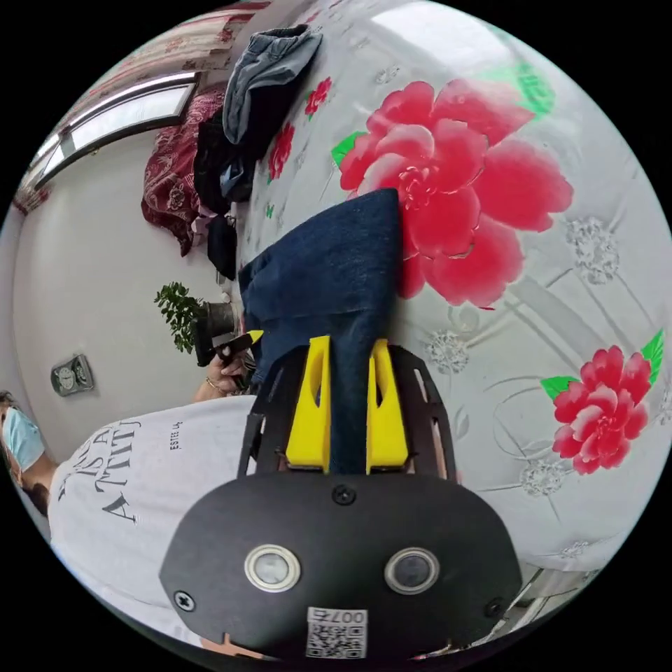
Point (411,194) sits 13.8 cm from the camera.
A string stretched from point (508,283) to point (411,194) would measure 11.2 cm.
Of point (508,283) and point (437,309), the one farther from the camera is point (437,309).
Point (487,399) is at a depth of 11.9 cm.
